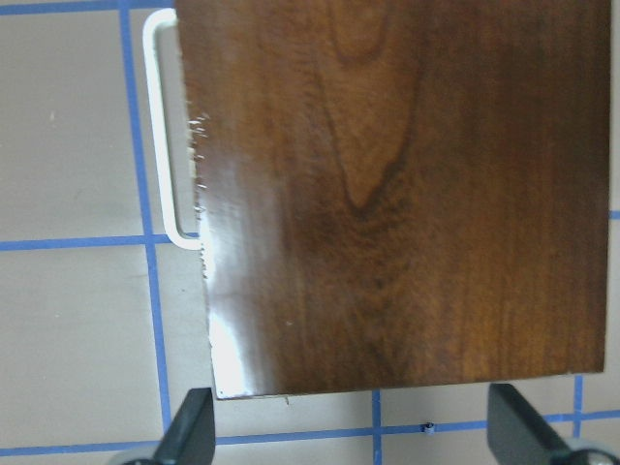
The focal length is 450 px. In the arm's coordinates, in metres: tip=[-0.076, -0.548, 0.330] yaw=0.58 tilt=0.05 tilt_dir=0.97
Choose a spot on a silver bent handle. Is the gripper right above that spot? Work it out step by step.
Silver bent handle: at (165, 18)
Spot straight below the gripper: (325, 306)
Gap right in the picture ≈ -0.104 m
Gap up in the picture ≈ 0.194 m
Picture right, in the arm's axes = (cos(yaw), sin(yaw)) = (cos(0.58), sin(0.58)) = (0.836, 0.548)
Picture up, in the arm's axes = (-sin(yaw), cos(yaw)) = (-0.548, 0.836)
Move = gap right · picture right + gap up · picture up = -0.104 · (0.836, 0.548) + 0.194 · (-0.548, 0.836) = (-0.193, 0.105) m
New position = tip + move = (-0.076, -0.548) + (-0.193, 0.105) = (-0.269, -0.443) m
Distance to move = √((-0.193)² + 0.105²) = 0.220 m
Lined up (within 0.02 m)? 0.220 ≥ 0.02, so no
